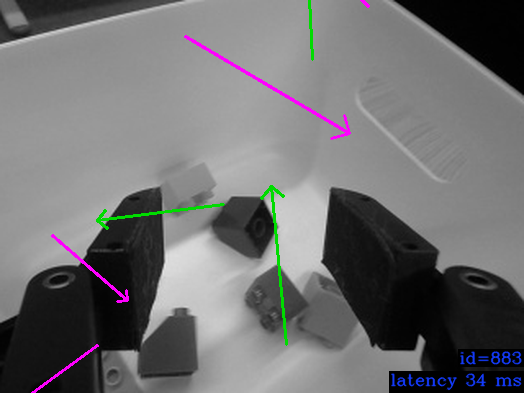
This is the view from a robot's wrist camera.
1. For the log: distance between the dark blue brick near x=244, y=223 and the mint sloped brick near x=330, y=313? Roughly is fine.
The dark blue brick near x=244, y=223 and the mint sloped brick near x=330, y=313 sit about 8 centimeters from each other.
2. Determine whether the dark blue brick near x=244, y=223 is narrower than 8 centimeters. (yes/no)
Yes
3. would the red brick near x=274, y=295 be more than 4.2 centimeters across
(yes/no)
No
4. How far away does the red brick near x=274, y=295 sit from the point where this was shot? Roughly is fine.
The estimated depth of the red brick near x=274, y=295 from the camera is 23 centimeters.
